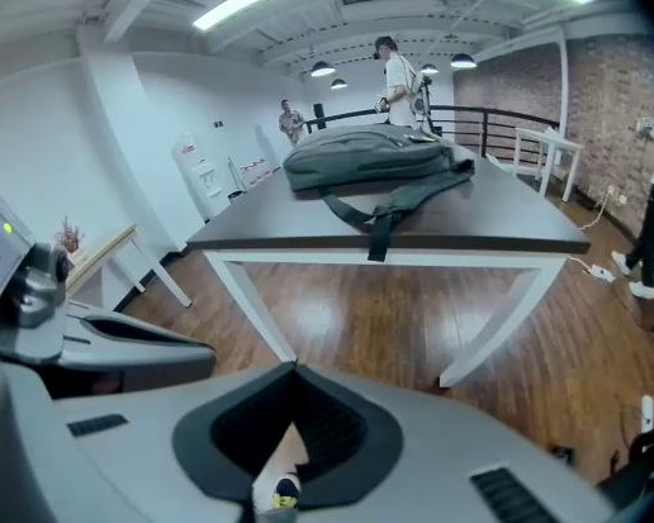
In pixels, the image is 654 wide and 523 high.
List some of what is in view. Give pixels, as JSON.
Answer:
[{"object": "bag", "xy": [374, 160]}]

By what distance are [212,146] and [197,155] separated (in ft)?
1.586

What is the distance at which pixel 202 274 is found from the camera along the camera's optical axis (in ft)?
4.278

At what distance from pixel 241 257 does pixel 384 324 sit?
2.429ft

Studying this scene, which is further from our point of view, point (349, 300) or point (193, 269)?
point (193, 269)

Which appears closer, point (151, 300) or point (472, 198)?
point (472, 198)

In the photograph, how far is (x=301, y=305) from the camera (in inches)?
40.04

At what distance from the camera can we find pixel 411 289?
100.1cm

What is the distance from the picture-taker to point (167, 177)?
1.695 m

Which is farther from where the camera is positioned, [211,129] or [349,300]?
[211,129]

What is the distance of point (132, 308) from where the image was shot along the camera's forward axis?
1098mm

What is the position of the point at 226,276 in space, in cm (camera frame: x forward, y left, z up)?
(46.5, 26.6, -4.1)

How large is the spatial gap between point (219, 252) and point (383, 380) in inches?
29.96

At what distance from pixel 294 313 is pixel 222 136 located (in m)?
3.040

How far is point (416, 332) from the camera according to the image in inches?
32.73

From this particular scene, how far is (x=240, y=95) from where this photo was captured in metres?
2.581

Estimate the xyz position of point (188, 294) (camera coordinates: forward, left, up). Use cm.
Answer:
(116.0, 99.4, -24.2)

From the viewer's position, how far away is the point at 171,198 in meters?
1.763
